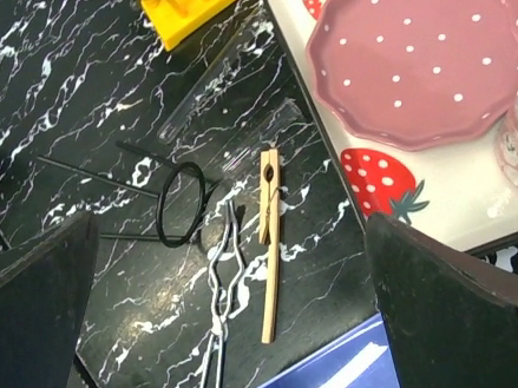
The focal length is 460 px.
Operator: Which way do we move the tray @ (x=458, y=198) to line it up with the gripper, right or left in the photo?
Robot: Left.
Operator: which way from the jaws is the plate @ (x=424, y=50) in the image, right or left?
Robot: Right.
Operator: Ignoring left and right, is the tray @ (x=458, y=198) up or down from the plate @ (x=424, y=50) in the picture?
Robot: Down.
